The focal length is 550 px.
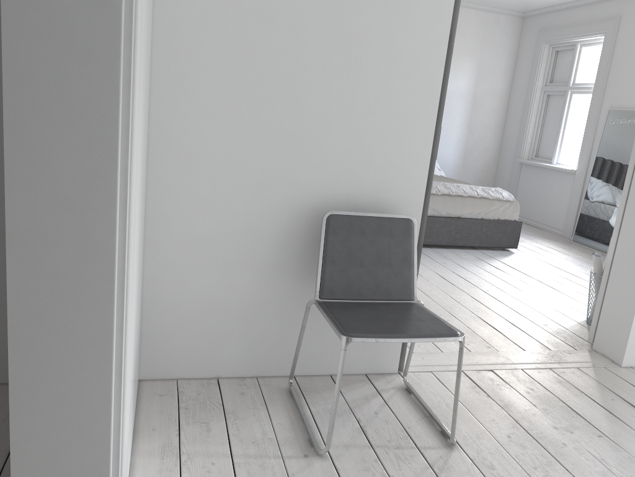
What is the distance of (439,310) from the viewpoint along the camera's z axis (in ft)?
11.9

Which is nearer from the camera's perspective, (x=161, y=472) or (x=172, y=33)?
(x=161, y=472)

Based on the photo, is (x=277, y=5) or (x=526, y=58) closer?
(x=277, y=5)

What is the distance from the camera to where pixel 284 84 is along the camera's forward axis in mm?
2191

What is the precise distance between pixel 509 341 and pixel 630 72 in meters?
4.20

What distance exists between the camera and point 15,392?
1197mm

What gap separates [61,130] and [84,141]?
0.05 m

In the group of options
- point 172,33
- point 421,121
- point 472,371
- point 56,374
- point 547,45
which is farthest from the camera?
point 547,45

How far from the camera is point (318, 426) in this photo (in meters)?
2.14

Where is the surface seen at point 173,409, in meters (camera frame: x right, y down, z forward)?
(-0.56, 0.67, 2.15)

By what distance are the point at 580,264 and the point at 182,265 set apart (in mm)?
4419

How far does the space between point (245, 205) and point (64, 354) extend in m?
1.16

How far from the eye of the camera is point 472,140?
7.97 m

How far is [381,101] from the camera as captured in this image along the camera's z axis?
7.58ft

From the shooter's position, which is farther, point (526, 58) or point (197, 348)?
point (526, 58)

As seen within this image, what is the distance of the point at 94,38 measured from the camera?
107cm

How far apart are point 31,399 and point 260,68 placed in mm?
1443

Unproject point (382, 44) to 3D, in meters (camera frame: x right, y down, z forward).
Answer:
(0.27, -0.79, 2.25)

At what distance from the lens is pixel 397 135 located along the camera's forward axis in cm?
237

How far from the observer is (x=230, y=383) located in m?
2.39

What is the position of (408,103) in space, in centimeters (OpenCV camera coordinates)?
(39, -57, 234)

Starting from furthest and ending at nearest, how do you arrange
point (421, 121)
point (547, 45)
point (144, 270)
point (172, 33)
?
point (547, 45) > point (421, 121) > point (144, 270) > point (172, 33)

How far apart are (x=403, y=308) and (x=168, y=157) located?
1112mm
